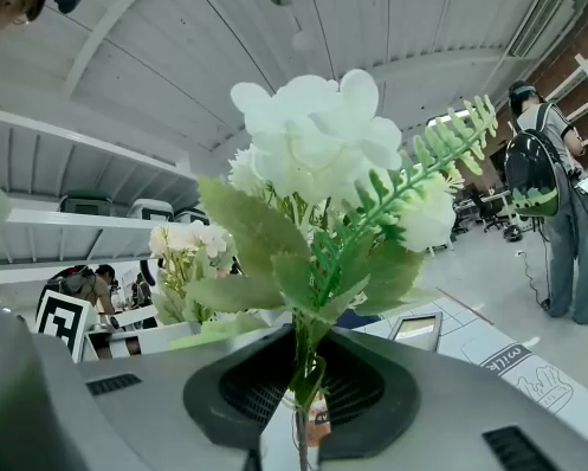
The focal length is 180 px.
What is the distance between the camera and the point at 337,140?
0.089 meters

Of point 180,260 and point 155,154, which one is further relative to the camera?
point 155,154

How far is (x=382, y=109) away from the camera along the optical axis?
2420 mm

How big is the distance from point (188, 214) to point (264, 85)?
1.641 m

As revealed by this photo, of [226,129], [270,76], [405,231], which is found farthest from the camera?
[226,129]

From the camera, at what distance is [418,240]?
0.090 metres

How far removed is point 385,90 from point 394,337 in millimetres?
3092

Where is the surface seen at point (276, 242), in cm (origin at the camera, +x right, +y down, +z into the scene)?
(-1.0, 0.4, 10.1)

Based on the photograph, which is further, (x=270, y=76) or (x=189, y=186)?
(x=270, y=76)

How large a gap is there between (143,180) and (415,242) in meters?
1.530

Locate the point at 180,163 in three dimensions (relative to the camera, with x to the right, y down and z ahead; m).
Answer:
(-1.453, -0.908, 1.997)

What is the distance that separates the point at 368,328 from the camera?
45.2 cm

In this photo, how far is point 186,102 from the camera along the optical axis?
151.3 cm

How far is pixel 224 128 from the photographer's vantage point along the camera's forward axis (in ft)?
6.884

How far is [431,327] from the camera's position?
12.14 inches

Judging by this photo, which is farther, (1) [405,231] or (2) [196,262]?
(2) [196,262]

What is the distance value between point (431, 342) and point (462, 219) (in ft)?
16.747

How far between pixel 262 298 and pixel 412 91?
3576 millimetres

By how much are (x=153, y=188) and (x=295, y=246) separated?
5.134 ft

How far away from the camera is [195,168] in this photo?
2099mm

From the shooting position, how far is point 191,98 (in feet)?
4.918

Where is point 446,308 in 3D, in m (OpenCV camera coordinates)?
(0.401, 0.194, 0.359)

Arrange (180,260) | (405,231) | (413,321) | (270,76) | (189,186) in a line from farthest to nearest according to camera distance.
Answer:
(270,76)
(189,186)
(413,321)
(180,260)
(405,231)
